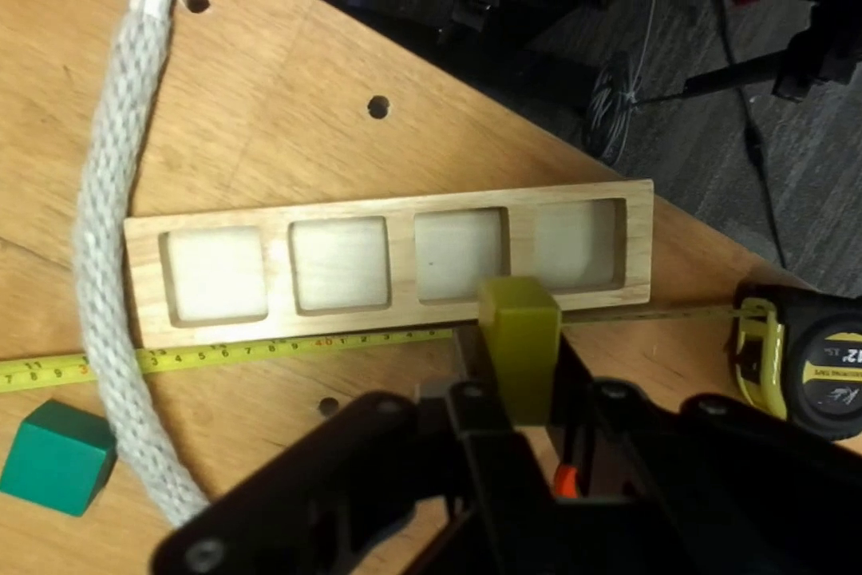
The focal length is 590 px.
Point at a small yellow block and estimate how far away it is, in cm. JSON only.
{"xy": [520, 312], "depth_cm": 14.6}
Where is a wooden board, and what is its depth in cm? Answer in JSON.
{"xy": [365, 264], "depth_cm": 24.3}
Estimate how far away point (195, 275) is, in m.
0.237
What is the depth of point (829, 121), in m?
1.132
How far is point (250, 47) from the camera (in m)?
0.226
